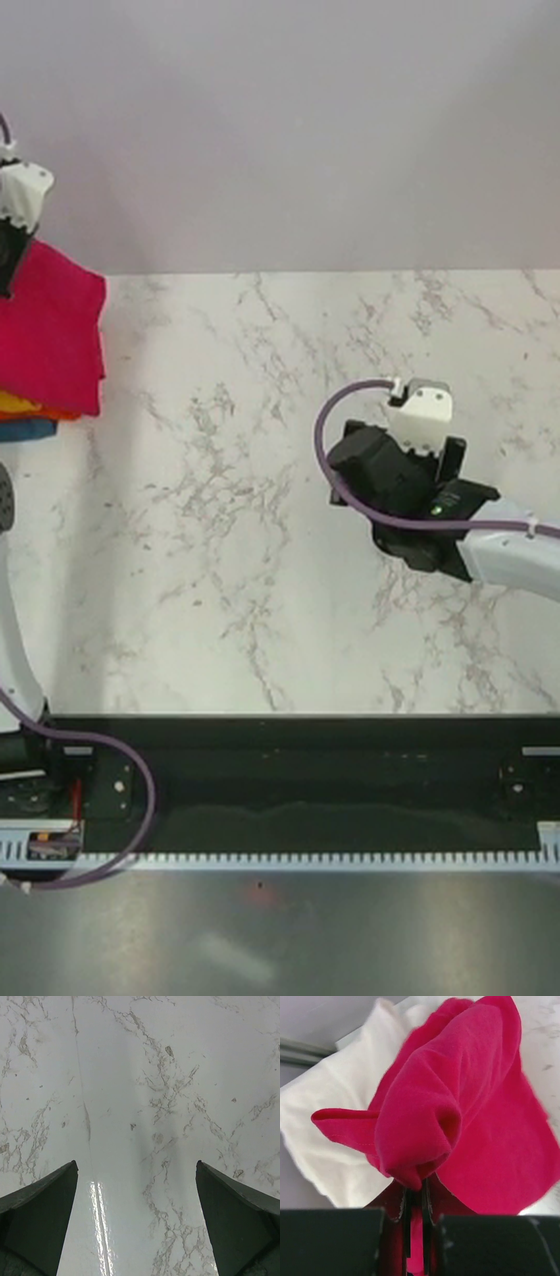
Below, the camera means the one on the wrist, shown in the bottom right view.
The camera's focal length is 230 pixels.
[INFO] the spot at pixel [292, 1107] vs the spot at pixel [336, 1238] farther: the spot at pixel [292, 1107]
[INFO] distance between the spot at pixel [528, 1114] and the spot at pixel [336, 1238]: 11.6 in
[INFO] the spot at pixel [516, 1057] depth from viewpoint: 10.8 in
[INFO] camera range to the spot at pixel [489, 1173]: 10.1 in
